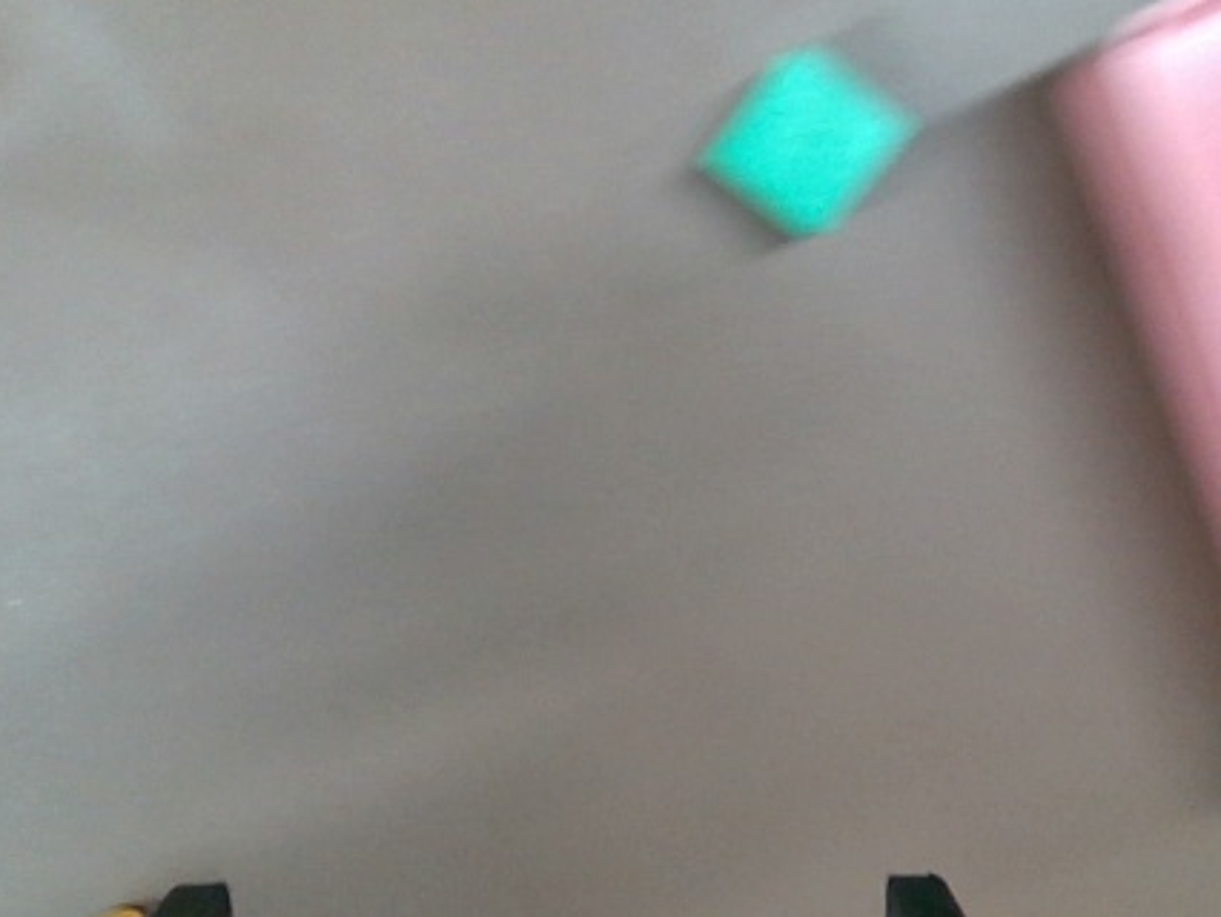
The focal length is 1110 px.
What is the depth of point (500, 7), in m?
0.43
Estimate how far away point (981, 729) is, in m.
0.50
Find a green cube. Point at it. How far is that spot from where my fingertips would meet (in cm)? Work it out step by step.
Where the fingertips would meet: pixel (561, 892), depth ~ 16.4 cm
Green cube: pixel (815, 133), depth ~ 38.6 cm
Ahead = object depth - fingertip depth = 38.6 - 16.4 = 22.2 cm
Right of the fingertips ~ 7.4 cm
Down from the fingertips ~ -18.4 cm
Straight-line distance = sqrt(ahead**2 + right**2 + down**2) = sqrt(22.2**2 + 7.4**2 + (-18.4)**2) = 29.8 cm
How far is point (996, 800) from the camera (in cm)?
50.5
